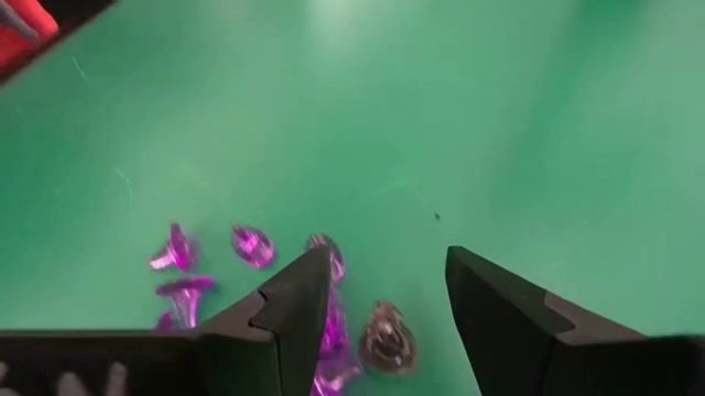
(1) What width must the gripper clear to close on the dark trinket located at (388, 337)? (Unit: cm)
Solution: 2.0 centimeters
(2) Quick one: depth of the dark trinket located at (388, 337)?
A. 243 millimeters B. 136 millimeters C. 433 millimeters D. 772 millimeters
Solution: B.
